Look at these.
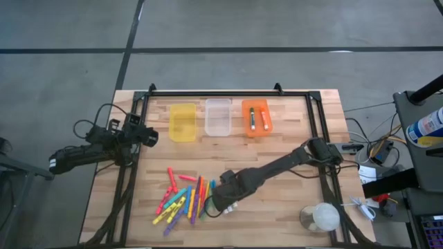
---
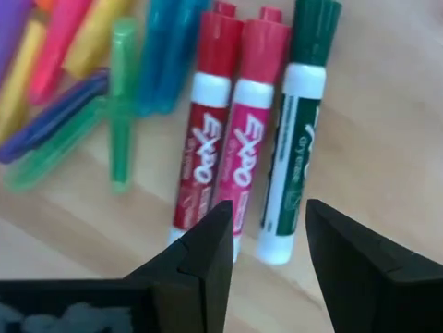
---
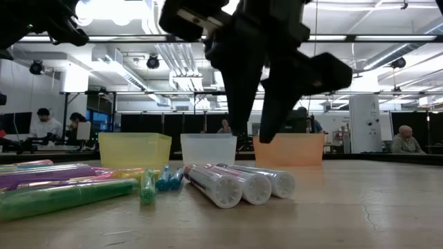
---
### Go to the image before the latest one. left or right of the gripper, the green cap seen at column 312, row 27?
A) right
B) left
A

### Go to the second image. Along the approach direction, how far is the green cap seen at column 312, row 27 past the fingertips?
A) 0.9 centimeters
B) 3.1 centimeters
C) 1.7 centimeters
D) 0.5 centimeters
B

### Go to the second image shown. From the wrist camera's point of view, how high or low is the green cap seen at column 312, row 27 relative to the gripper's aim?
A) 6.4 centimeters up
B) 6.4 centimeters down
A

